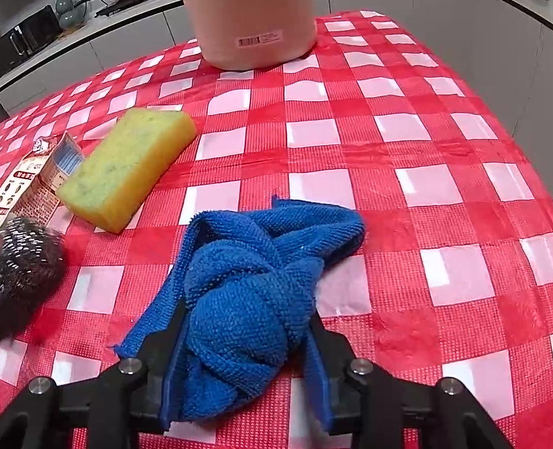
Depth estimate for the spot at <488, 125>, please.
18.5 centimetres
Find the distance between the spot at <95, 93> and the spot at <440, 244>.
40.8 centimetres
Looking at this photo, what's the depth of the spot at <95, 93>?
32.8 centimetres
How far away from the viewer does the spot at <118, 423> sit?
5.1 centimetres
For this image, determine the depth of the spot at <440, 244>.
13.8 centimetres
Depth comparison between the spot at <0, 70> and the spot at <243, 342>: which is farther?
The spot at <0, 70>
